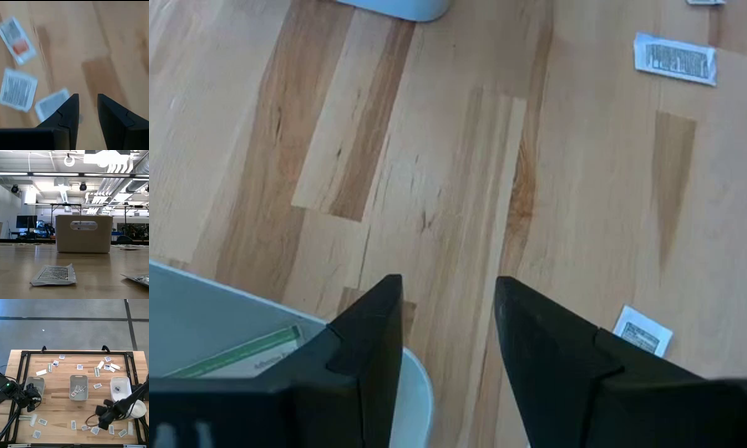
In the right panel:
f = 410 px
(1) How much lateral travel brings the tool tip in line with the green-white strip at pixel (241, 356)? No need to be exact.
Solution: 11 centimeters left.
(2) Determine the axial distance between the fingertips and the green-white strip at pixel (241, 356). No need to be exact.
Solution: Roughly 9 centimeters.
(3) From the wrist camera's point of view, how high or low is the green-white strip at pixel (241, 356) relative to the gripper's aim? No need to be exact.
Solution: 9 centimeters down.
